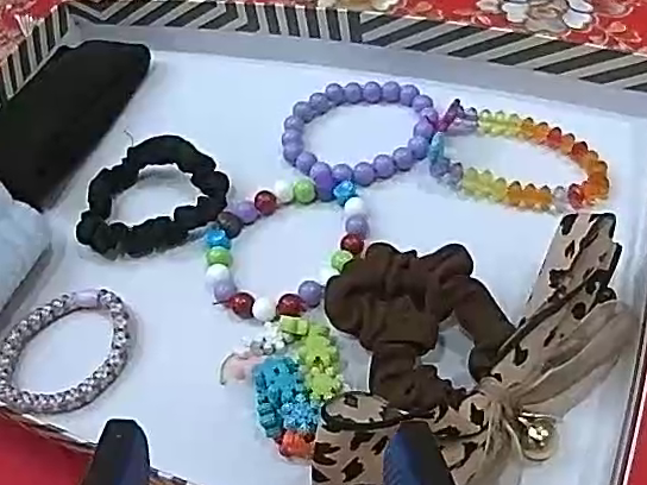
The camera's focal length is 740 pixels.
Is the brown scrunchie at x=389, y=301 or is the black scrunchie at x=171, y=231 the farther one from the camera?
Answer:
I'd go with the black scrunchie.
dist the brown scrunchie at x=389, y=301 to the black scrunchie at x=171, y=231? No need to be exact.
Answer:
The distance is about 0.10 m.
the black scrunchie at x=171, y=231, width
No need to be exact.
Answer:
I'd say 0.07 m.
